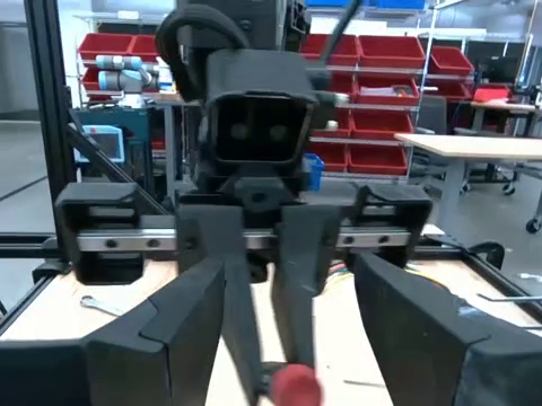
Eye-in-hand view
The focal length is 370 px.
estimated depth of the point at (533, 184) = 174.5 inches.
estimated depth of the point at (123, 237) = 6.7 inches.
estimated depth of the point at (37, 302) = 19.9 inches.
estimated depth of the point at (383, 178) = 142.4 inches.
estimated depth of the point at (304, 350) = 5.2 inches.
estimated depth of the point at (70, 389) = 1.4 inches.
